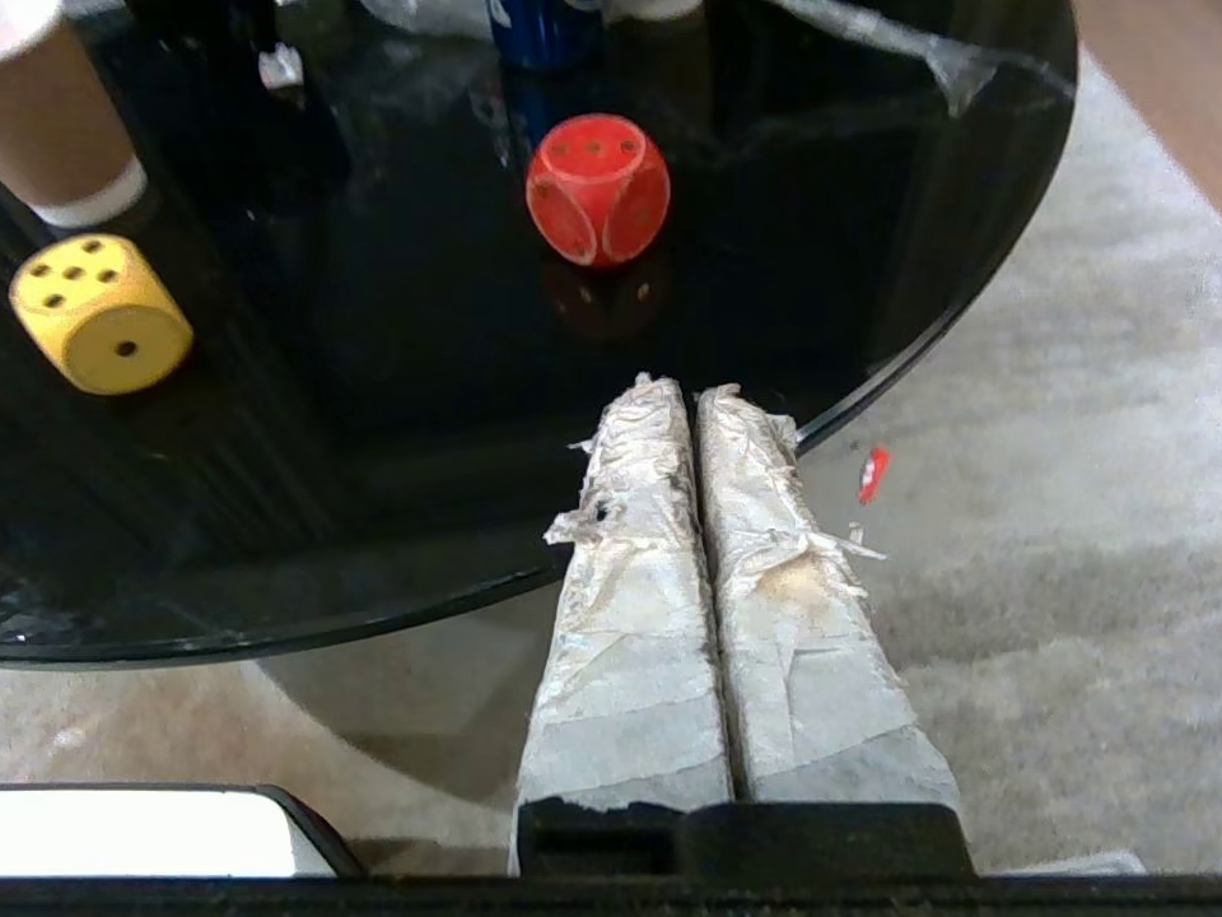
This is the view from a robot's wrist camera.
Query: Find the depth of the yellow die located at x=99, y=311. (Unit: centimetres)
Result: 32.8
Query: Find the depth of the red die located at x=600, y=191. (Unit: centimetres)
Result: 35.2
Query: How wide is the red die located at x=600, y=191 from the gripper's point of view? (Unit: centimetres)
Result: 6.7
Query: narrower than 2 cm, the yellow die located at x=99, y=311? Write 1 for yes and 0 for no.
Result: 0
